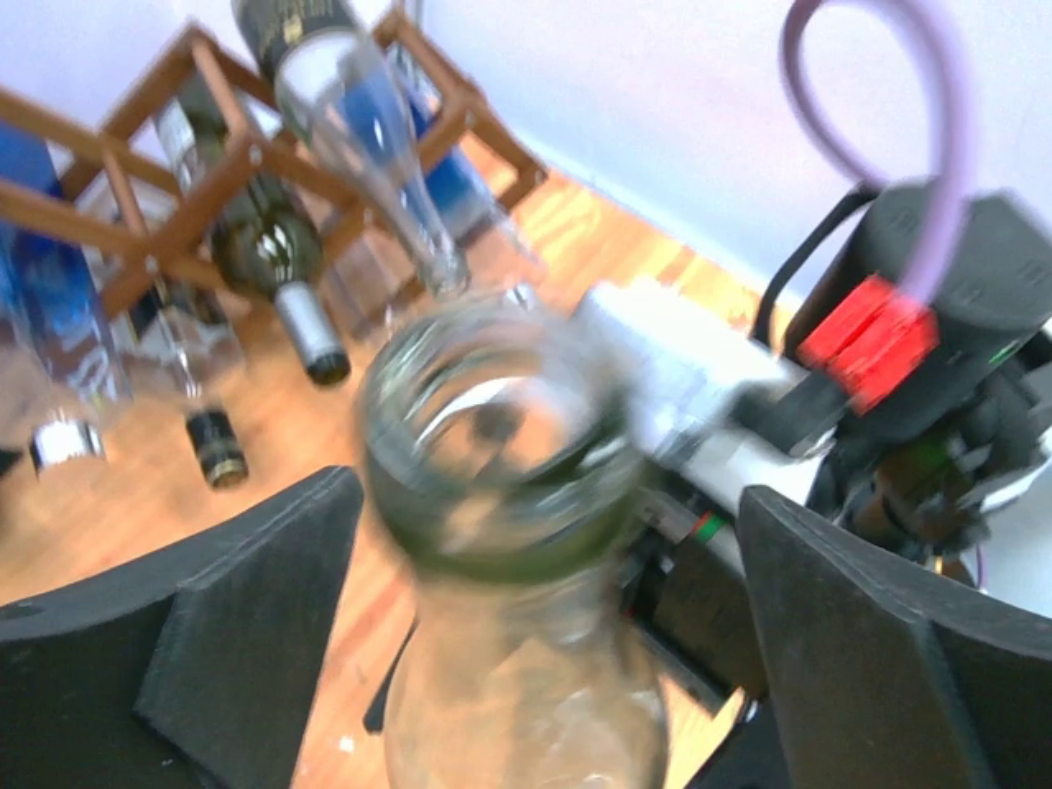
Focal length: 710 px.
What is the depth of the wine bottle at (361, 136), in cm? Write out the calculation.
Real size ≈ 7.0 cm
Edges: (324, 164), (406, 104)
Apparent size = √((406 − 324)² + (164 − 104)²) = 102 px
Depth = focal length × real size ÷ apparent size = 710 × 7.0 ÷ 102 = 48.7 cm
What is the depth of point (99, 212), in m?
0.515
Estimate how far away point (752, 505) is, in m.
0.138
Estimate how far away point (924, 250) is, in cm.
17.6
